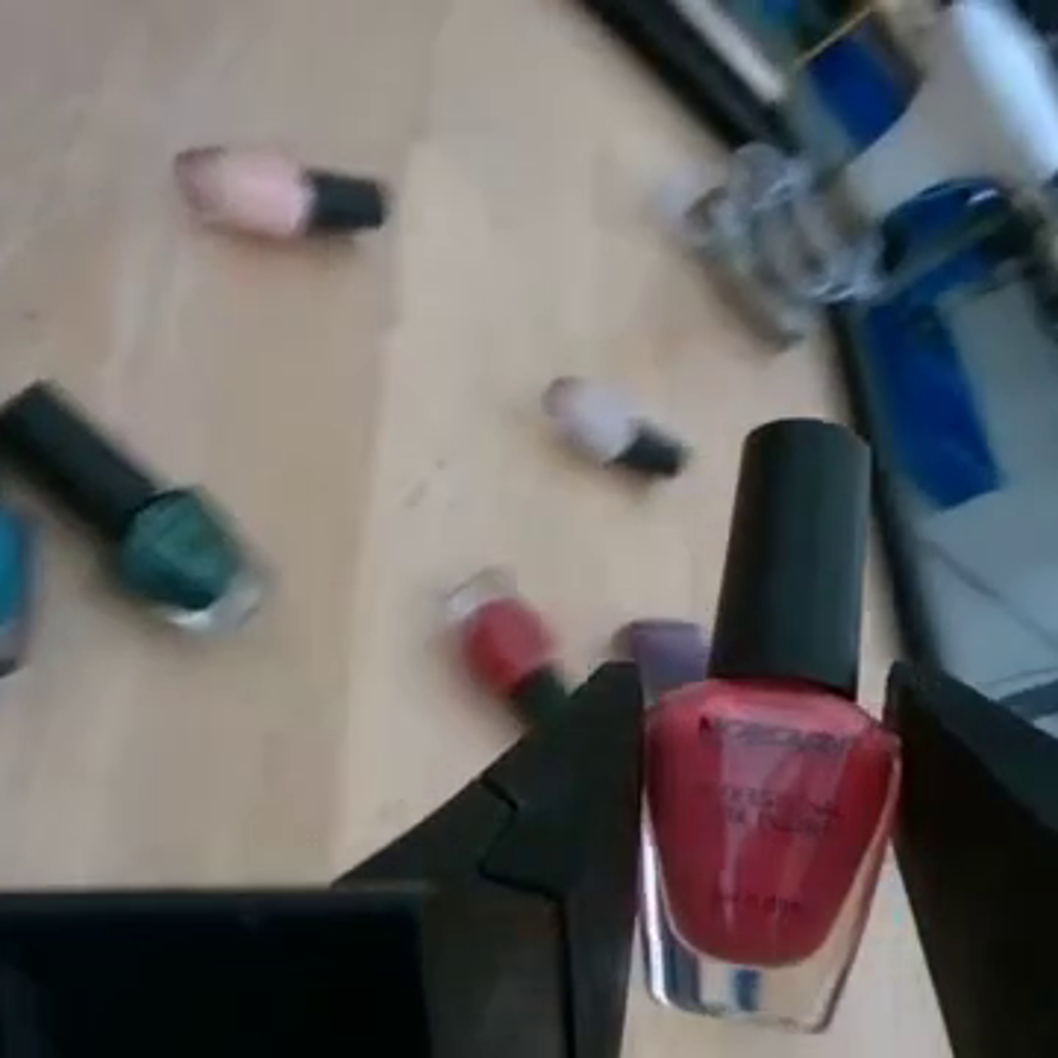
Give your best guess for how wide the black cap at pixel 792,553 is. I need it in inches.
0.6 inches
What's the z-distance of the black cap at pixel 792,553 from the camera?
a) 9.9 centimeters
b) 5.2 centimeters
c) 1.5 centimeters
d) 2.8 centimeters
a
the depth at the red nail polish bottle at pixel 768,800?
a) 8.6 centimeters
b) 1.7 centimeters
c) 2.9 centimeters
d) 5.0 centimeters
a
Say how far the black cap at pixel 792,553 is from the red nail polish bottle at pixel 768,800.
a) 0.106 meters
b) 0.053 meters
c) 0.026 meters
c
